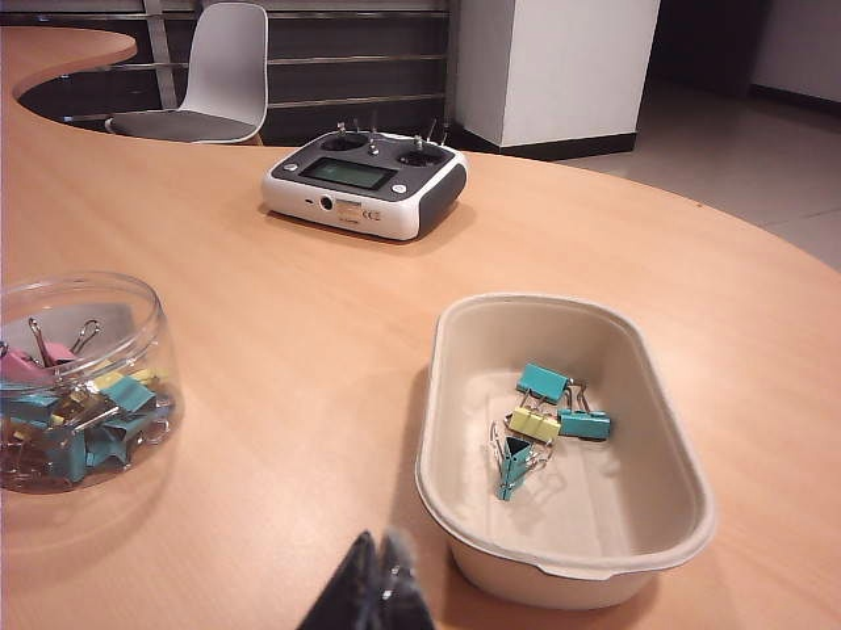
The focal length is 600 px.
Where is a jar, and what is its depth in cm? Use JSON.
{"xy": [88, 377], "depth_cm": 26.5}
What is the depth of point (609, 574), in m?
0.20
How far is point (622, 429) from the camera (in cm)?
31.2
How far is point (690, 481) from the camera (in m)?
0.24
